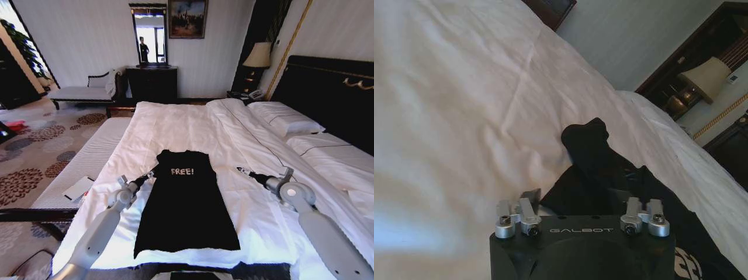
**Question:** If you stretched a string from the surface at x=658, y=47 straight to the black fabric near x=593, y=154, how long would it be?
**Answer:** Around 354.1 cm.

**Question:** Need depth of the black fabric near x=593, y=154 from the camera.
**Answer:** Around 33.9 cm.

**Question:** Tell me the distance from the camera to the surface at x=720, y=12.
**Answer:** Around 297.4 cm.

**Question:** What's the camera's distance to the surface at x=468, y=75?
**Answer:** Around 28.4 cm.

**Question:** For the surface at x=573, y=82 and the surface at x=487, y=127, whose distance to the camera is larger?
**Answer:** The surface at x=573, y=82.

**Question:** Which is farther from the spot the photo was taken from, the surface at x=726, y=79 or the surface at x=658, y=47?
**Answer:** The surface at x=658, y=47.

